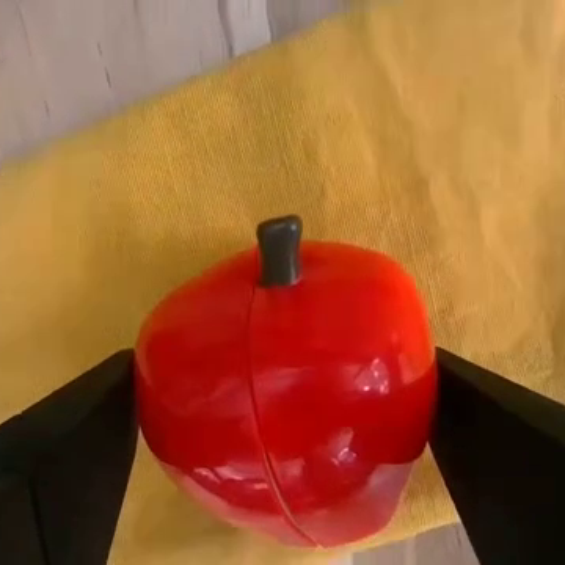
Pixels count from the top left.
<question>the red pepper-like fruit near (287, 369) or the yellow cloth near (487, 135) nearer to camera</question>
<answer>The red pepper-like fruit</answer>
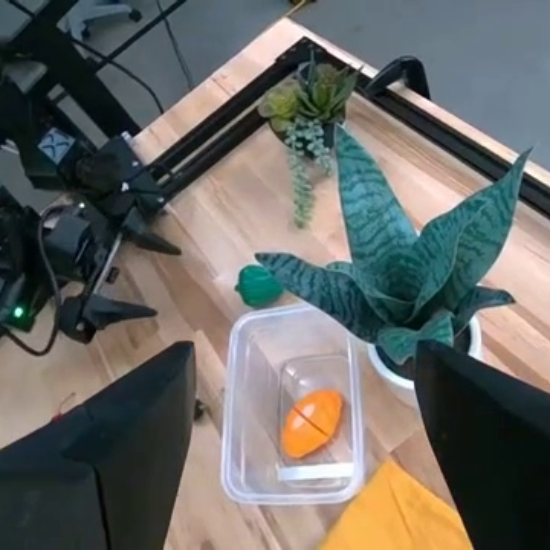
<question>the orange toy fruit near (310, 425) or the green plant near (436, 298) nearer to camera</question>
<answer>The green plant</answer>
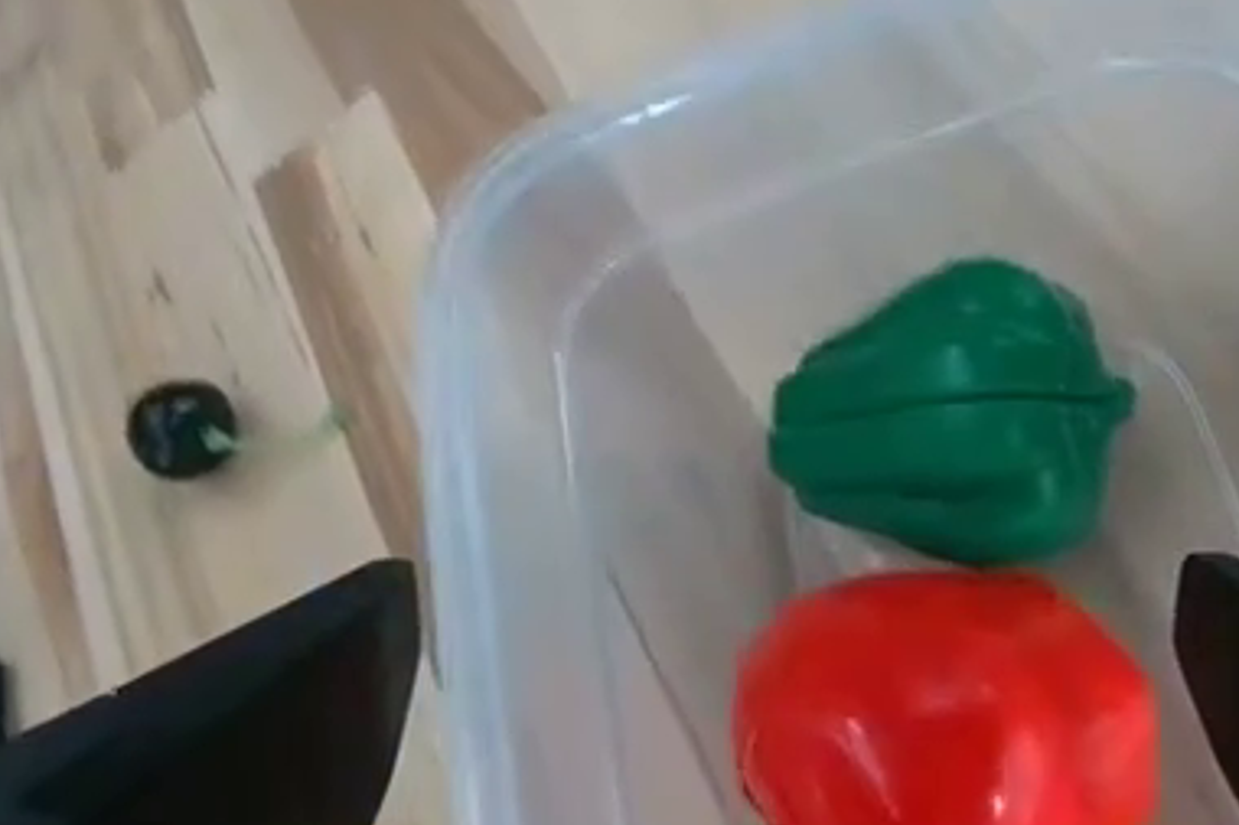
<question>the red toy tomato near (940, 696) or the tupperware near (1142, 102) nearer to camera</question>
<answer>The red toy tomato</answer>
